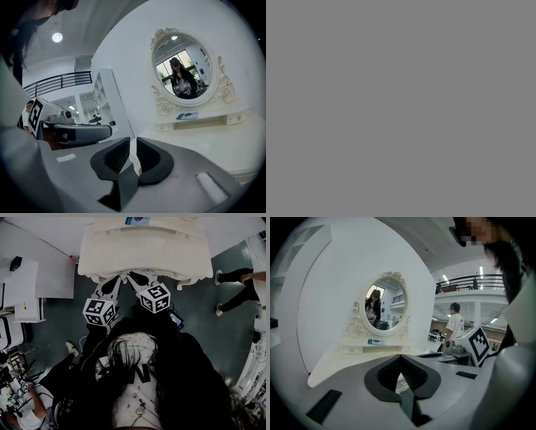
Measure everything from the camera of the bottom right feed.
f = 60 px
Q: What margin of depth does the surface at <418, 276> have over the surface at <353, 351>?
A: My estimate is 0.43 m.
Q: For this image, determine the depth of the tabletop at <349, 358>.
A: 0.32 m or so.
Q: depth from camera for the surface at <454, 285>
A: About 2.18 m.
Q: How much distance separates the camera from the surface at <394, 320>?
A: Depth: 0.71 m.
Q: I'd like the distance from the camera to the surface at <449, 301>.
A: It's roughly 2.29 m from the lens.
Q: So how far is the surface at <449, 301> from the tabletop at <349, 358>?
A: ~3.35 m
